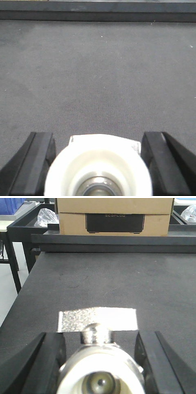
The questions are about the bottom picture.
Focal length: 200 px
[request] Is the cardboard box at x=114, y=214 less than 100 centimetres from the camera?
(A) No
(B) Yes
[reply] B
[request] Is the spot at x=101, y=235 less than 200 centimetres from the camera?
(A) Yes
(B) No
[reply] A
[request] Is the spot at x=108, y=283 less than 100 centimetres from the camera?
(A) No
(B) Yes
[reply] B
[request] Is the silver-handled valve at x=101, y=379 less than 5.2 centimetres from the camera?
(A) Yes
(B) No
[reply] B
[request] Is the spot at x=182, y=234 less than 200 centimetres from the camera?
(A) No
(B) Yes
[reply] B
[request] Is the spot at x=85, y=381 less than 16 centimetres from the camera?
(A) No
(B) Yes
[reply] B
